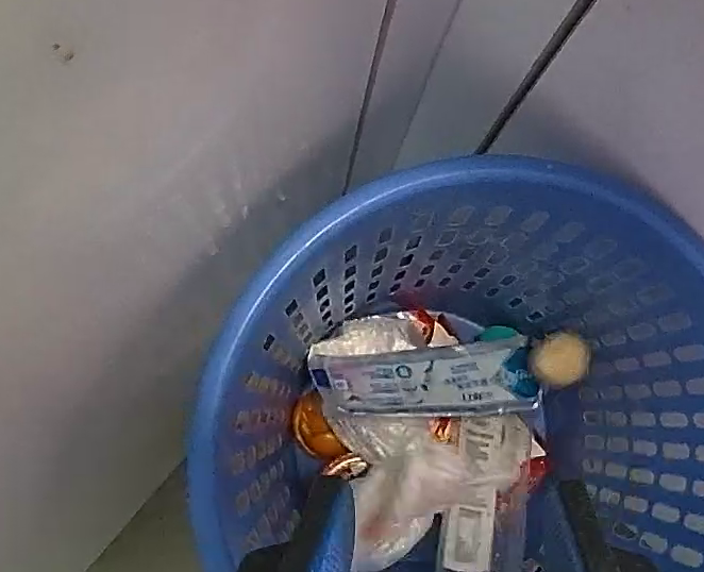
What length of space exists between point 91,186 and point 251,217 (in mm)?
129

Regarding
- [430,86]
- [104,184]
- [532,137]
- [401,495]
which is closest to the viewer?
[104,184]

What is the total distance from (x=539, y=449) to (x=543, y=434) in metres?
0.012

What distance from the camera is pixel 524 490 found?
1.445ft

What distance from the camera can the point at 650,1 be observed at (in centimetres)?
18.6

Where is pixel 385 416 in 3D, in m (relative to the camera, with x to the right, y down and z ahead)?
(0.020, 0.081, 0.406)

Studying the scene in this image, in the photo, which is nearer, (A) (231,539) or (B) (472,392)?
(A) (231,539)

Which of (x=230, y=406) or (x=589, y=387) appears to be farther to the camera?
(x=589, y=387)

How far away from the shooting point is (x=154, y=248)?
0.215 metres

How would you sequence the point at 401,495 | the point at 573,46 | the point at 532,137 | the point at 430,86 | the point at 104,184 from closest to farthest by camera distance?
the point at 104,184 → the point at 573,46 → the point at 532,137 → the point at 430,86 → the point at 401,495

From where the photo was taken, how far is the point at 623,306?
1.050ft

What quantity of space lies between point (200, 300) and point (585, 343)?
22.6 cm

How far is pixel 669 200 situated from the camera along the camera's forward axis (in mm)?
256

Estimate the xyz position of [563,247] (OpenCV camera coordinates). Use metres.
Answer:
(0.103, -0.020, 0.310)

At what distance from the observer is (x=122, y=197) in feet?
0.552

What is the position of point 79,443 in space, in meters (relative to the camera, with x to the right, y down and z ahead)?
(-0.133, 0.073, 0.292)

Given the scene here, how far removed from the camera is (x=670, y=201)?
0.257 m

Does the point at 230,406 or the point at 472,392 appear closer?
the point at 230,406

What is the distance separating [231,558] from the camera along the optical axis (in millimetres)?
228

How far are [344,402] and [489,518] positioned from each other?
0.428 feet

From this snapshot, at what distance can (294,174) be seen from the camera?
0.916 ft

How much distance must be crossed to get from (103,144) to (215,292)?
18.0cm

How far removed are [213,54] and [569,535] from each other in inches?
5.13
